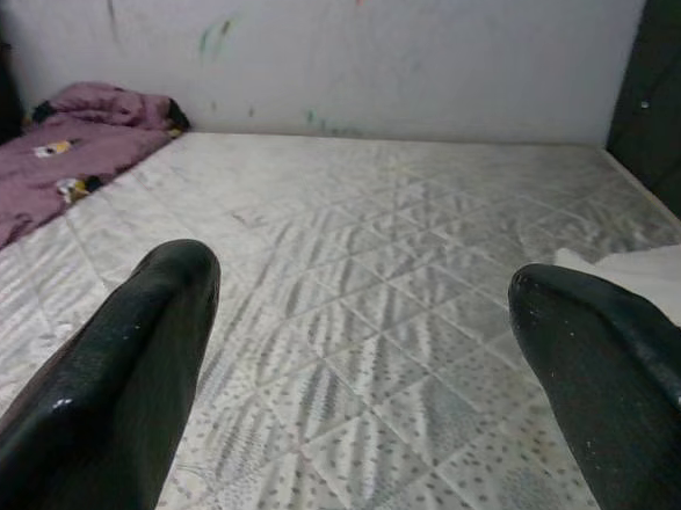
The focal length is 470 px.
the point at (312, 507) camera range: 46.3 centimeters
3D distance between the point at (216, 43) and the point at (251, 283): 92.3 centimeters
point-to-point distance the point at (312, 507)–the point at (671, 293): 45.2 centimeters
the point at (671, 293) depth from viewpoint: 53.1 centimeters
dist the point at (649, 189) to the point at (613, 437): 120.3 centimeters
the point at (216, 43) depth (from camera): 137.7 centimeters
the point at (251, 283) depth: 78.3 centimeters
the point at (613, 437) vs the point at (48, 164) farther: the point at (48, 164)
